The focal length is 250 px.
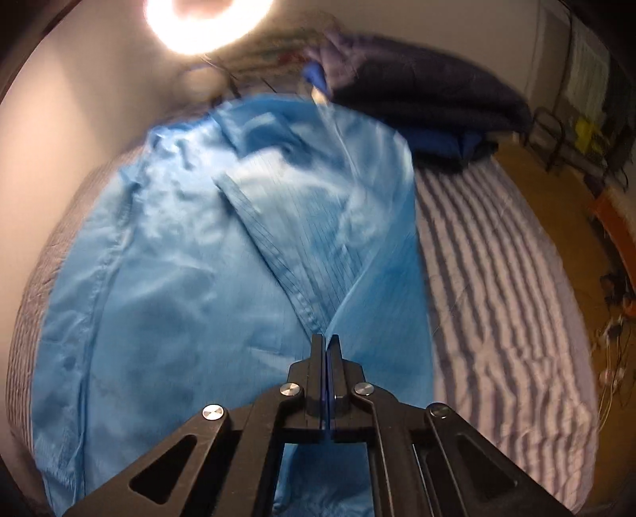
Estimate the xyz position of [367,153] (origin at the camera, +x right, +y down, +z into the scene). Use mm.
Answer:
(53, -125, 230)

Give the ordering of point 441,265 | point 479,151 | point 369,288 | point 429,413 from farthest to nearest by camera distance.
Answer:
point 479,151, point 441,265, point 369,288, point 429,413

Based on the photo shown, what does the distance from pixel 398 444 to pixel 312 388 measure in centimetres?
3.7

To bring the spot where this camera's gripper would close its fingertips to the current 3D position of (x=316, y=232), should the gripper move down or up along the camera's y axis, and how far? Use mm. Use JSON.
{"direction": "up", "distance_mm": 71}

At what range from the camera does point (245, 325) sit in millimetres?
180

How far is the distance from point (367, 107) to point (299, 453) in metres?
0.329

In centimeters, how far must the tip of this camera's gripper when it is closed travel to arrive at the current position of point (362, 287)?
4.3

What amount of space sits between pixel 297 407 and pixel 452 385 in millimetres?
137

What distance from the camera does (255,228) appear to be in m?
0.210

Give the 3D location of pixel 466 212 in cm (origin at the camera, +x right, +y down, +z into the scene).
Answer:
(16.4, -6.6, 22.4)

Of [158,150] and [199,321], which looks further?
[158,150]

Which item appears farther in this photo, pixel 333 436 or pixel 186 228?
pixel 186 228

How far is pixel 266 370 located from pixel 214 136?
352mm

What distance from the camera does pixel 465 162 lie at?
26.0cm

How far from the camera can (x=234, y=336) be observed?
0.576ft

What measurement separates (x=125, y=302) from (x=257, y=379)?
163 mm

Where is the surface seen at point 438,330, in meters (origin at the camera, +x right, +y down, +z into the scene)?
(0.096, 0.046, 0.171)

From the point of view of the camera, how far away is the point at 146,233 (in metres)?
0.228

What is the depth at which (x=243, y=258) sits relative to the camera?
20.7 centimetres

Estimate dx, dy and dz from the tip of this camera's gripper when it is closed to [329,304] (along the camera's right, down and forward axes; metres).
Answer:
(0.008, -0.012, 0.049)

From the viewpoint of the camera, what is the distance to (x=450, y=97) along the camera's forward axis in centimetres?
20.0

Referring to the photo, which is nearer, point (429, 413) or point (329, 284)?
point (429, 413)

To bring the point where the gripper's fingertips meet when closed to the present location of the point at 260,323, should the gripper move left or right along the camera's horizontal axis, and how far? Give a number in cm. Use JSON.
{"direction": "left", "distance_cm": 4.5}

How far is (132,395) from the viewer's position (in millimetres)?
147

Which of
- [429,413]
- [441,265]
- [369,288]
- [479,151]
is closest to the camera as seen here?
[429,413]

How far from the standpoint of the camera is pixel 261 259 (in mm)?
205

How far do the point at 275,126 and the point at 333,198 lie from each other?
0.144 meters
